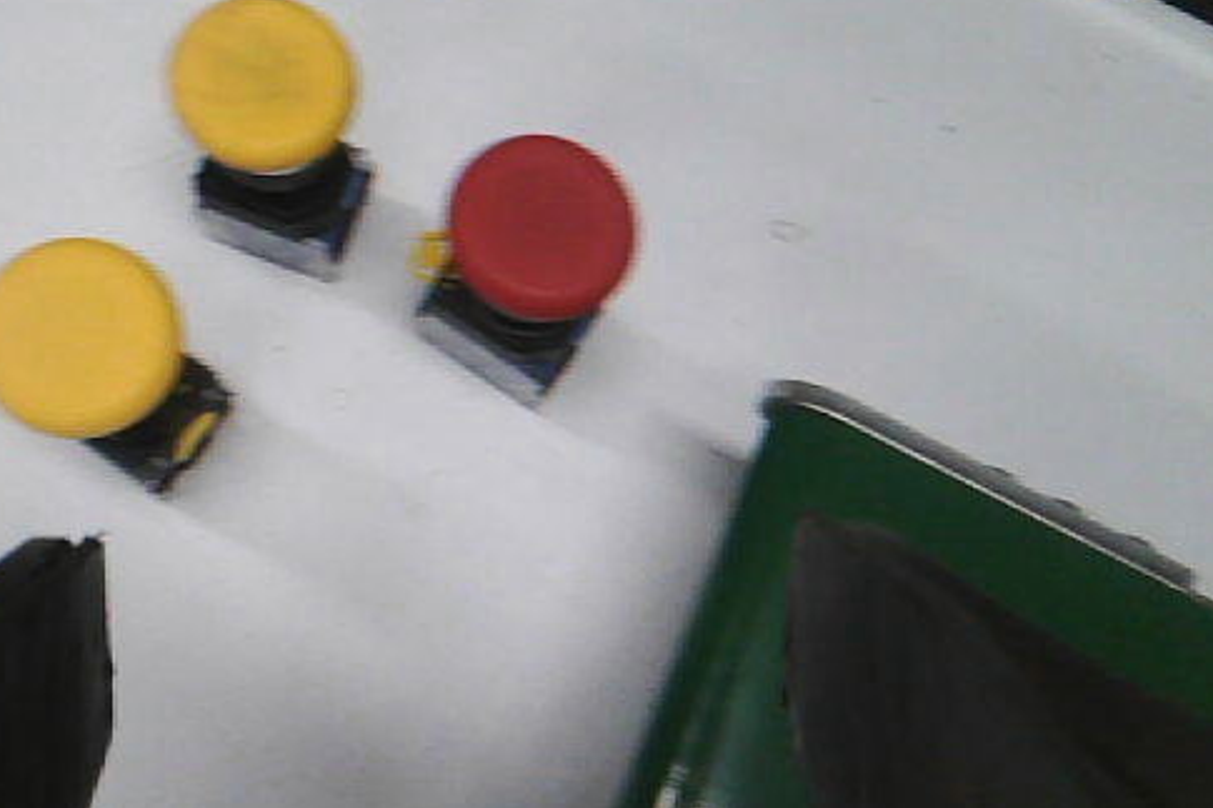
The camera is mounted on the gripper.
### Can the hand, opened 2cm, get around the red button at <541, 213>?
No

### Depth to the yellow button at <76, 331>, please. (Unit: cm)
22.7cm

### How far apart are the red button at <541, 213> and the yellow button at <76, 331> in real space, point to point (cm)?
9.1cm

